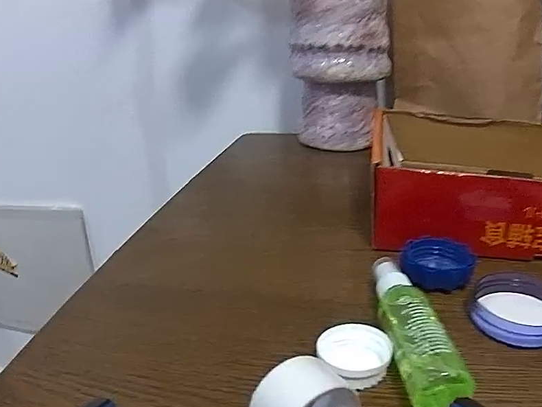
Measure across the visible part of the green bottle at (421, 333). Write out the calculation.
Physical size ≈ 2.9 cm
Endpoints: (393, 348), (442, 323)
Apparent size = √((442 − 393)² + (348 − 323)²) = 55 px
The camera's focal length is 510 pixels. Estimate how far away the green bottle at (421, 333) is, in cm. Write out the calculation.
Depth = focal length × physical size / apparent size = 510 × 2.9 / 55 = 26.9 cm
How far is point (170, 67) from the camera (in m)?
0.76
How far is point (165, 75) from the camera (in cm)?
76.8
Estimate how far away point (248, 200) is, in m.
0.51
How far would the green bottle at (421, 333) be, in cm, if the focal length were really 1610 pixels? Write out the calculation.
Depth = focal length × physical size / apparent size = 1610 × 2.9 / 55 = 84.9 cm
